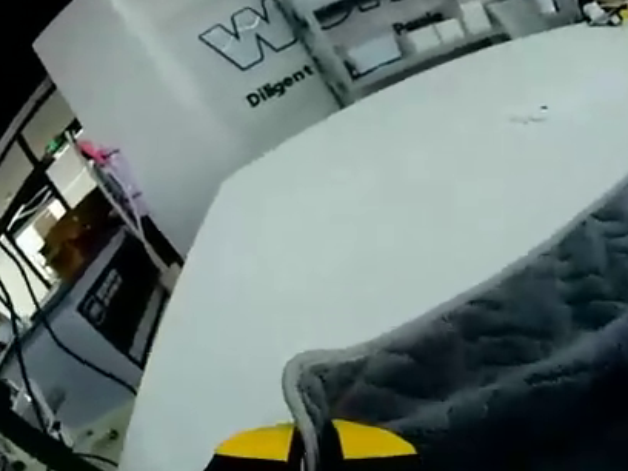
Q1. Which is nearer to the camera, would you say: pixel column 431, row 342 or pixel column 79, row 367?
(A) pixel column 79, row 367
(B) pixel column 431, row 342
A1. B

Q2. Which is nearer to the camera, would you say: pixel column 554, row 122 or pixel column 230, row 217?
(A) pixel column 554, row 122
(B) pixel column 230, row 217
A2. A

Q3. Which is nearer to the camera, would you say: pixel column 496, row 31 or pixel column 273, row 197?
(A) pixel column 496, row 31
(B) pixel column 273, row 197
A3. B

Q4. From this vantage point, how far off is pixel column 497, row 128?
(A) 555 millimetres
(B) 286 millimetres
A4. B

